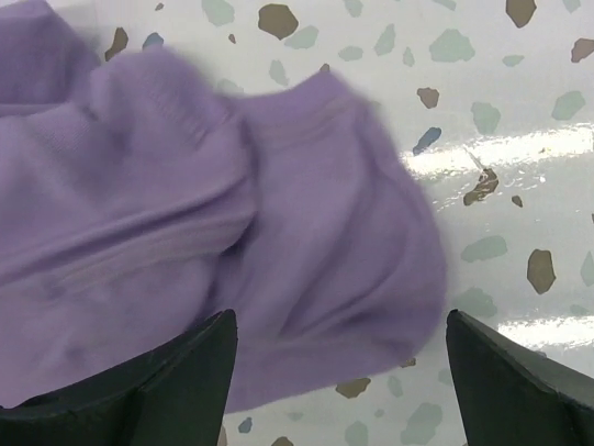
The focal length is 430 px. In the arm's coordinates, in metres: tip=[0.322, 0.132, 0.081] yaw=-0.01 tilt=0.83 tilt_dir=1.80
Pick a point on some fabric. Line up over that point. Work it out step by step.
Fabric: pixel (154, 202)
Going straight down, the gripper lands at: (374, 297)
Gap right in the picture ≈ -0.108 m
Gap up in the picture ≈ 0.047 m
Picture right, in the arm's axes = (cos(yaw), sin(yaw)) = (cos(-0.01), sin(-0.01)) = (1.000, -0.010)
Picture up, in the arm's axes = (-sin(yaw), cos(yaw)) = (0.010, 1.000)
Move = gap right * picture right + gap up * picture up = -0.108 * (1.000, -0.010) + 0.047 * (0.010, 1.000) = (-0.108, 0.048) m
New position = tip + move = (0.322, 0.132) + (-0.108, 0.048) = (0.214, 0.180) m
Distance to move = sqrt((-0.108)^2 + 0.048^2) = 0.118 m
Lined up already (within 0.02 m)? 0.118 >= 0.02, so no
